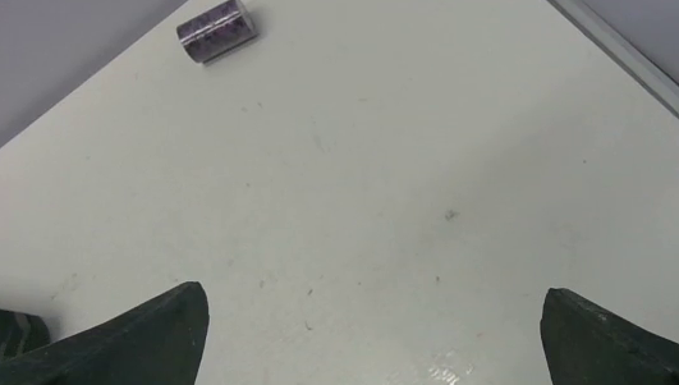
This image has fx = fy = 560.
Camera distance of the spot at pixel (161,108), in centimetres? Depth: 58.8 cm.
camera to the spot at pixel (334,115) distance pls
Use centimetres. About 51.3 cm from the camera.
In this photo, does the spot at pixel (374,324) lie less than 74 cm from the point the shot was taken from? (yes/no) yes
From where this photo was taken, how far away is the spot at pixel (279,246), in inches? Roughly 19.1 in from the viewpoint.
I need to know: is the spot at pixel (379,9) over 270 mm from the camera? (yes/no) yes
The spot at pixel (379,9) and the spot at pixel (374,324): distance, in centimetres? Just about 29.9 cm.
